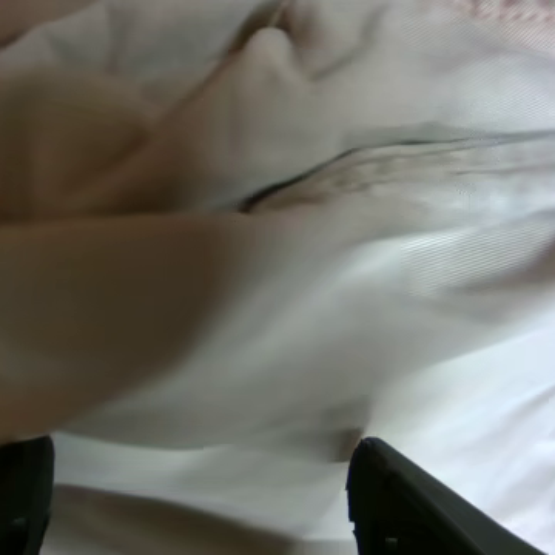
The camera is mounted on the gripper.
How far should the end effector advance along its axis to be level with the cloth at column 435, row 284? A rough figure will do.
47 mm

Should the end effector go left or right so it's aligned with the cloth at column 435, row 284?
right

Tell me whether the hand should shift up or down, as the wrist camera sees it, to point at the cloth at column 435, row 284.
up

